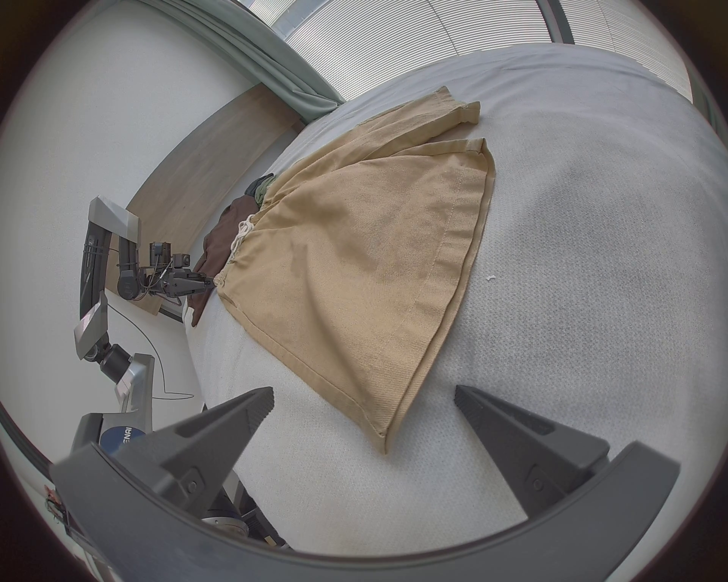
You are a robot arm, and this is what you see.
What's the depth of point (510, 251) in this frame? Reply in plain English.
0.094 m, roughly.
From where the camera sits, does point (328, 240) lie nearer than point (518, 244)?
No
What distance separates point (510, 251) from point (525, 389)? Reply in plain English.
approx 0.073 m
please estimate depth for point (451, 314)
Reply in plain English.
0.098 m or so.
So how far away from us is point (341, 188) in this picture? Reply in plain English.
Around 0.192 m.
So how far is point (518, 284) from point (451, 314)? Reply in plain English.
0.039 m
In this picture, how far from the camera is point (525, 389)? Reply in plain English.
It's 0.065 m away.
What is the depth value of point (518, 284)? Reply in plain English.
Roughly 0.085 m from the viewpoint.
